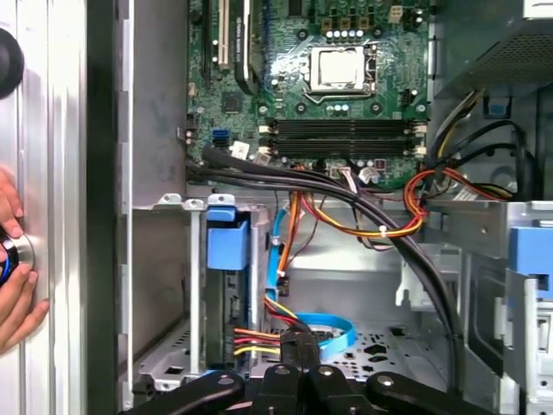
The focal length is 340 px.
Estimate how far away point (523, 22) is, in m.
0.202
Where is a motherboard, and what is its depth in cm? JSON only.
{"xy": [314, 84], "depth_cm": 34.8}
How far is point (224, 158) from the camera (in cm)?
29.4
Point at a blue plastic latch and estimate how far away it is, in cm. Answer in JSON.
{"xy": [530, 244], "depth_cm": 18.7}
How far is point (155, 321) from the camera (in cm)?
29.8
